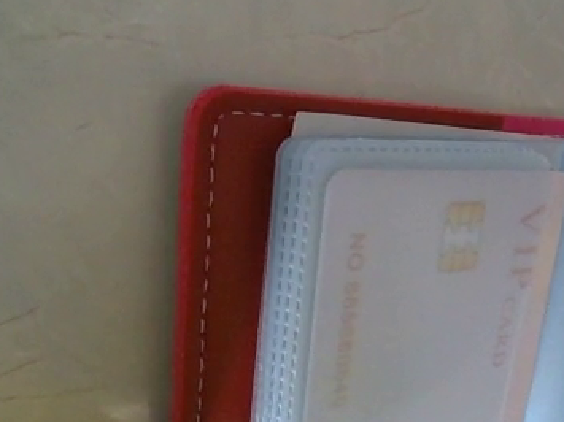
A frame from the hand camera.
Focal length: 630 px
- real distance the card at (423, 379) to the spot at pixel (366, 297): 0.8 inches
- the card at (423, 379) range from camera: 3.9 inches
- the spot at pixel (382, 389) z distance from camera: 3.7 inches
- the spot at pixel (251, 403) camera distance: 3.7 inches
